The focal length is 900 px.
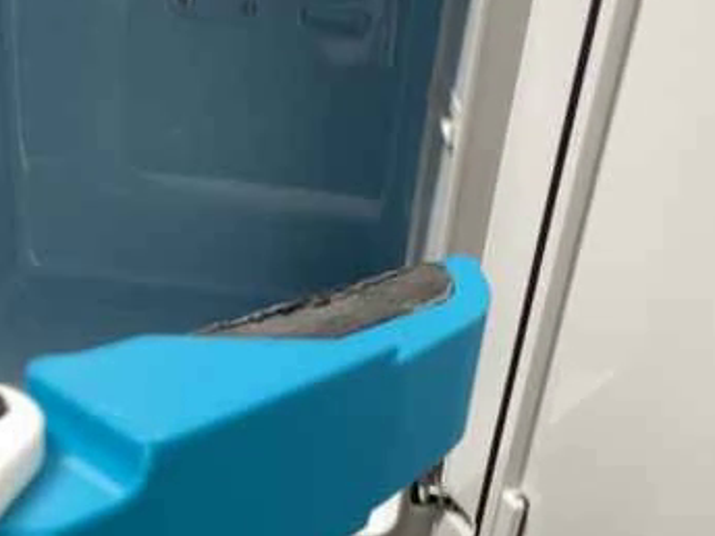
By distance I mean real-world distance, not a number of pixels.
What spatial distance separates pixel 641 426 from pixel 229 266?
0.330 meters

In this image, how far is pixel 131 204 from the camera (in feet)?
1.684

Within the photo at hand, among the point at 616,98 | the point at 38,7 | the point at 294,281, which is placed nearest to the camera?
the point at 616,98

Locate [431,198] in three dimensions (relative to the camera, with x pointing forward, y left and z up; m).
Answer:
(0.348, -0.028, 0.027)

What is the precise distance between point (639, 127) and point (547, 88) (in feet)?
0.120

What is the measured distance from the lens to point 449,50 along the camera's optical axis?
1.130 ft

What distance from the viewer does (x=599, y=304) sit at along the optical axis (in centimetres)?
25.5

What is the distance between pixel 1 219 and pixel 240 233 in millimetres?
120

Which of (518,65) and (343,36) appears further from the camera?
(343,36)

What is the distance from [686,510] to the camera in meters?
0.226

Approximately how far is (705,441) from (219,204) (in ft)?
1.142

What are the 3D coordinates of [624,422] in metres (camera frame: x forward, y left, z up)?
(0.247, -0.075, -0.043)

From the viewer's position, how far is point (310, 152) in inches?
20.02

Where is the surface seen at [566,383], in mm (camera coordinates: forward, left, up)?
(270, -64, -35)

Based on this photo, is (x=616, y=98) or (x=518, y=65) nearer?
(x=616, y=98)

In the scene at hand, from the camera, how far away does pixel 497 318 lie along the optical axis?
0.295 metres

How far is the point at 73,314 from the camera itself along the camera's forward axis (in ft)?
1.610

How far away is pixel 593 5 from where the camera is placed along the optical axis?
0.808 ft

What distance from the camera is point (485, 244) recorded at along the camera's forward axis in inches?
11.94

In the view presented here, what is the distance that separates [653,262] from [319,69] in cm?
29.3

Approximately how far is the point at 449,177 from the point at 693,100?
0.326 feet

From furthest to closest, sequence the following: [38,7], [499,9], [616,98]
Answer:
[38,7] > [499,9] > [616,98]

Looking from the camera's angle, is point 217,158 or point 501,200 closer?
point 501,200
